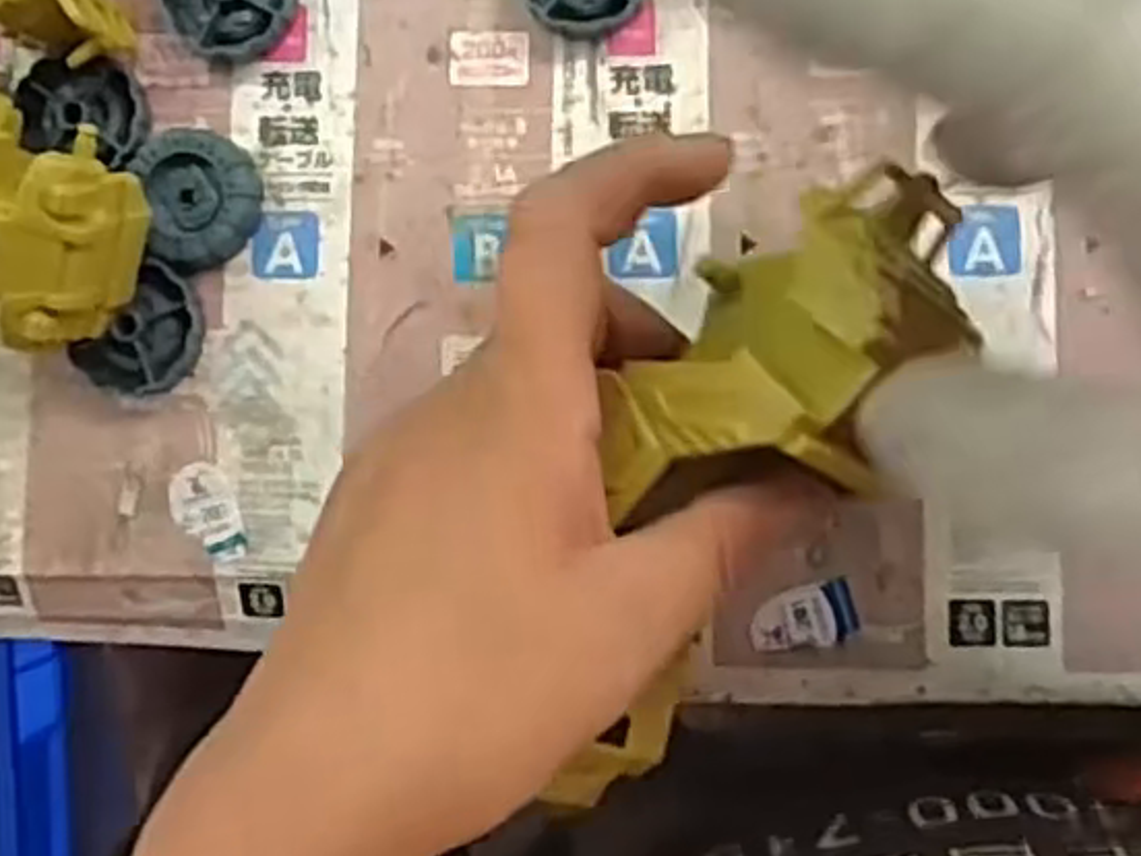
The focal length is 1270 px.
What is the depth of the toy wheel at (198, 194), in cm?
36.7
